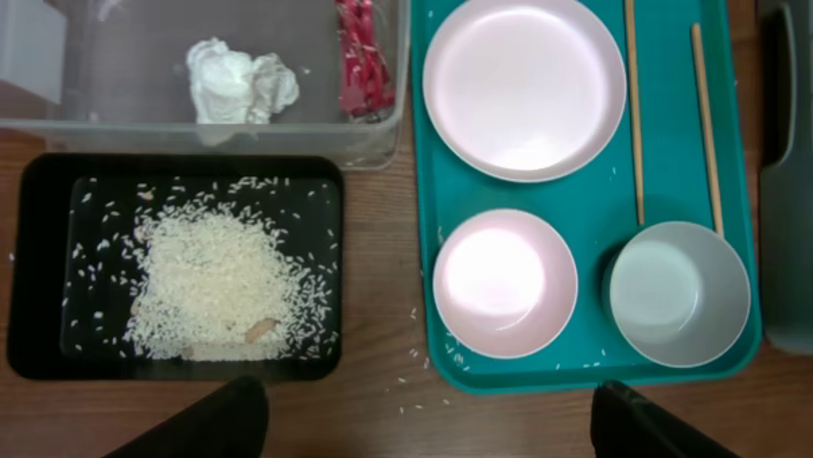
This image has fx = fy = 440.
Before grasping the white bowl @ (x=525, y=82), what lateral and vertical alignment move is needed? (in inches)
right by 3.5 inches, up by 1.1 inches
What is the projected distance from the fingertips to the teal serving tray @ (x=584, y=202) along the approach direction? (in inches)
12.4 inches
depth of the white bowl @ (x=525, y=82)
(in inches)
16.3 inches
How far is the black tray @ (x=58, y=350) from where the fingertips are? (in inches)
17.5 inches
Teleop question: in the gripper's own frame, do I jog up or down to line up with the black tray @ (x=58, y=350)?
down
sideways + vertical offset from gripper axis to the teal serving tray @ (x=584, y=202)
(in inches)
right by 5.6 inches, down by 2.9 inches
